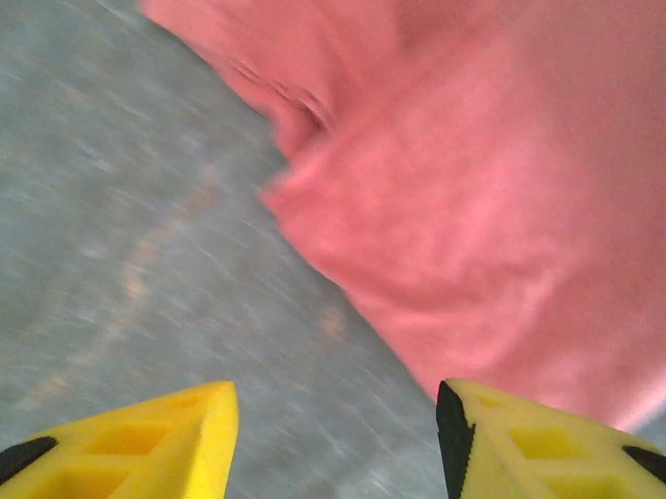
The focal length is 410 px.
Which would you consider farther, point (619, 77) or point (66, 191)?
point (66, 191)

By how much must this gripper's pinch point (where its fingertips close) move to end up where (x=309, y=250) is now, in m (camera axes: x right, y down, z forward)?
(-0.011, -0.035, 0.119)

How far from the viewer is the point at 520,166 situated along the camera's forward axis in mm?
204

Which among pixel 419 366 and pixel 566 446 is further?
pixel 419 366

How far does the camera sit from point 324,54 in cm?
21.1

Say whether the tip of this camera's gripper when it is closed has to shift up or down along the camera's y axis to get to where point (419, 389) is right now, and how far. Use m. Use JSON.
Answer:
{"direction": "down", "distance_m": 0.041}

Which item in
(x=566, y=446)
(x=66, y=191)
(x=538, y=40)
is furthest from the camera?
(x=66, y=191)

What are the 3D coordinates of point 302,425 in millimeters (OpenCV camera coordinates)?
(-14, 97, 225)

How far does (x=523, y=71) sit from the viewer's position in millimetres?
200

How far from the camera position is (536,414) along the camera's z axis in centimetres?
7.2

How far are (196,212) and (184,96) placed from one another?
63 millimetres

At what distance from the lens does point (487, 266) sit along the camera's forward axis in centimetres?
21.2

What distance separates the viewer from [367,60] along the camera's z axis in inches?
8.13

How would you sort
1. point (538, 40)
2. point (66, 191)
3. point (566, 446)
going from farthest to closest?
point (66, 191) > point (538, 40) > point (566, 446)

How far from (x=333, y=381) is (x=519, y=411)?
0.522ft

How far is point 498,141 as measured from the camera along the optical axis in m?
0.201

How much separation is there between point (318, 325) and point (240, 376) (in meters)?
0.052

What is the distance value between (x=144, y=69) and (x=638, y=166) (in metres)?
0.263

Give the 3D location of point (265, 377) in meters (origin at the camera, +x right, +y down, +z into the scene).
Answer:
(-0.034, 0.070, 0.225)

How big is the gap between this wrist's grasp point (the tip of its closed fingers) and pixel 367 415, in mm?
143

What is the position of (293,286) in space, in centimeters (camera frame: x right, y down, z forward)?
(-1.8, 1.9, 22.2)

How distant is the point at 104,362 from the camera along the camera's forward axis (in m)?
0.228

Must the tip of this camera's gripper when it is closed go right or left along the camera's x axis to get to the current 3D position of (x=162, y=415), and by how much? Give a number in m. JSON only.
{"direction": "left", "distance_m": 0.032}

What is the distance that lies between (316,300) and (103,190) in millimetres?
132

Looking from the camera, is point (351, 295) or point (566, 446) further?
point (351, 295)

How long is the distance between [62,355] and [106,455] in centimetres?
20.4

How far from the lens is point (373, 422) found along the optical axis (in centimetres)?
22.4
